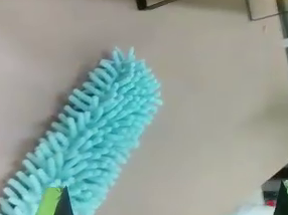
Input: Is the point at 214,206 further away from the camera than the duster at 88,142? (Y/N)
Output: Y.
Input: Is the point at 183,127 further away from the camera than the point at 218,63? (Y/N)
Output: N.
Input: Is the point at 272,48 further away from the camera than the point at 259,162? (Y/N)
Output: Y.
